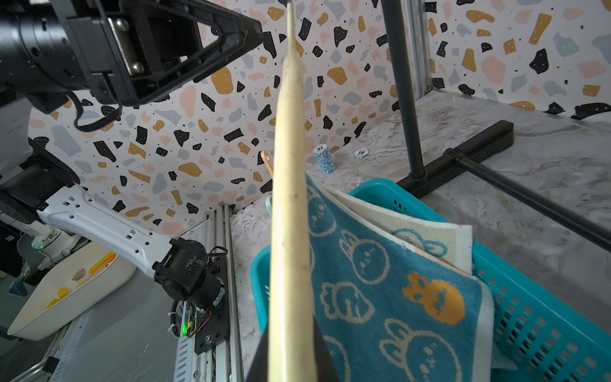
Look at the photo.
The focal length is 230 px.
the spot at 101,238 distance from lens (m) = 0.370
the spot at 228,378/the spot at 122,171 farther from lens = spot at 122,171
viewer distance to the spot at 244,343 (m) = 0.401
the spot at 364,72 depth (from camera) (m) = 0.704
farthest of the spot at 98,356 and the spot at 497,329 = spot at 98,356
